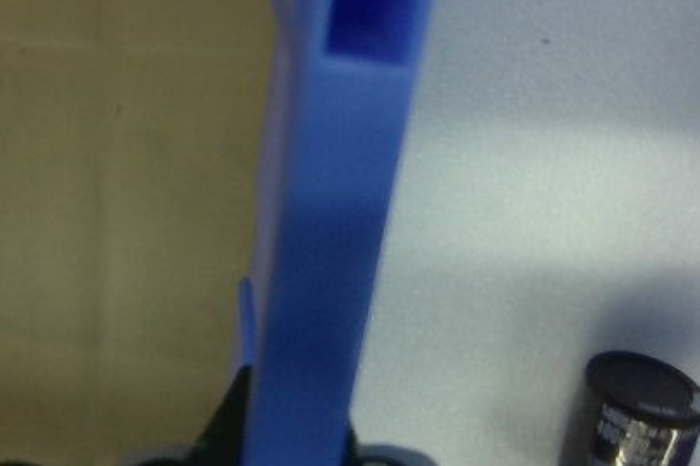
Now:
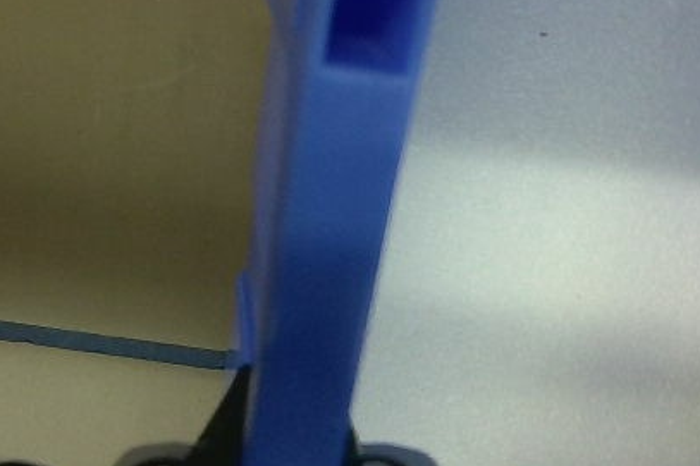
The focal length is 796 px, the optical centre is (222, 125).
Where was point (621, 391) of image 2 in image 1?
out of view
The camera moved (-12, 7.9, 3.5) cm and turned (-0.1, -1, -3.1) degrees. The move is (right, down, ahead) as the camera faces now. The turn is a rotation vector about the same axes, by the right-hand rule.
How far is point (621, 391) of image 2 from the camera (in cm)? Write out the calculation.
In image 1: out of view, so can't triangulate
Depth by eye ≈ 22.7 cm
